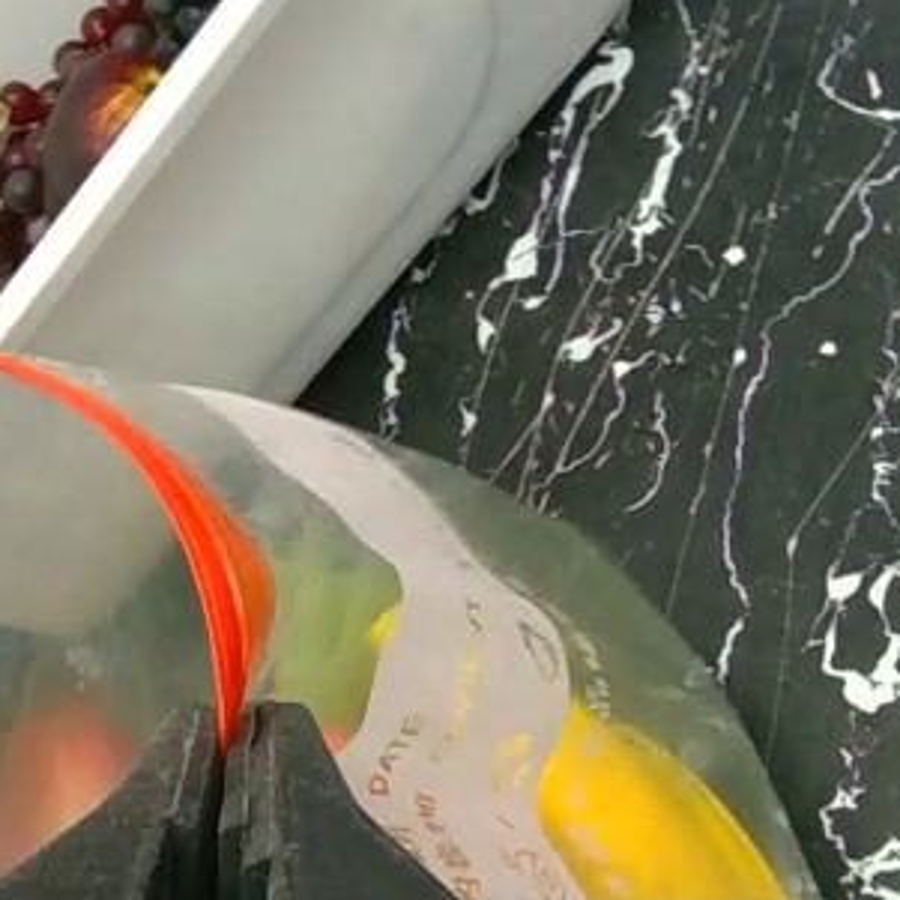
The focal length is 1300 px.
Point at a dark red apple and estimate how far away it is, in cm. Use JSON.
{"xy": [109, 85], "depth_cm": 54.0}
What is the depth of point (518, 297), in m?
0.46
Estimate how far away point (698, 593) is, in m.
0.38
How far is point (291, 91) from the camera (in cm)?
39.6
